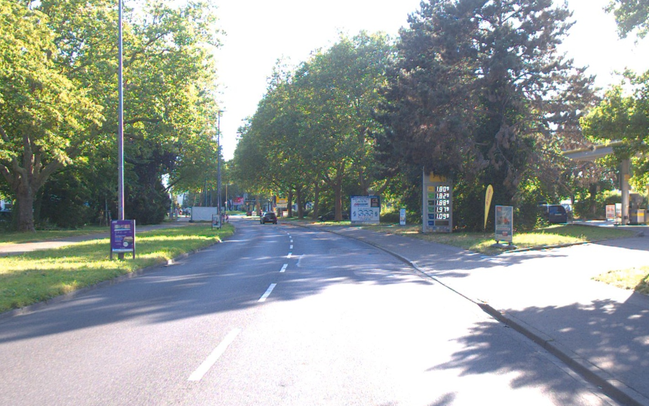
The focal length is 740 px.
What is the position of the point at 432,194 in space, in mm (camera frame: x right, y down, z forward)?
(6456, -494, 43895)

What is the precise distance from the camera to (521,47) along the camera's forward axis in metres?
35.0

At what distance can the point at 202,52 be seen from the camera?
138ft

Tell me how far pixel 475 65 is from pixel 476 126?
243 inches

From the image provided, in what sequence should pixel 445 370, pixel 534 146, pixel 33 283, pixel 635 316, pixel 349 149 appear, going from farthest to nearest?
1. pixel 349 149
2. pixel 534 146
3. pixel 33 283
4. pixel 635 316
5. pixel 445 370

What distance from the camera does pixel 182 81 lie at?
4230 cm

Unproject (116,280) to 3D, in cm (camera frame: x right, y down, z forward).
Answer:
(-477, 169, 1722)

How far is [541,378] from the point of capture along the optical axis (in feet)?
22.3

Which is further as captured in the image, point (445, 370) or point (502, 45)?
point (502, 45)

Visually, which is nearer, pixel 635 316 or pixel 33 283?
pixel 635 316

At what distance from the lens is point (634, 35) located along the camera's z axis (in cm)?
1794

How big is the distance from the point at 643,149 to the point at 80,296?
1231 centimetres

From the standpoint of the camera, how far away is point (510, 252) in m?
25.4

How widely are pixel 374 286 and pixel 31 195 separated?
3367 centimetres

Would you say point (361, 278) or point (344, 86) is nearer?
point (361, 278)

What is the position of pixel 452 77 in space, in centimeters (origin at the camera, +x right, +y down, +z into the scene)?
(653, -612, 3753)

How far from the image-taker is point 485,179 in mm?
38154

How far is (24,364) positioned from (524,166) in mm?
32023

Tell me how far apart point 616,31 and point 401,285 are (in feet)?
28.3

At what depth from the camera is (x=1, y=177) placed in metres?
42.9

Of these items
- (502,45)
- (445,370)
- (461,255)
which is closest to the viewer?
(445,370)

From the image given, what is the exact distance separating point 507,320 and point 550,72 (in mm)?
27755

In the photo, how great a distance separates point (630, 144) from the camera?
1705 cm
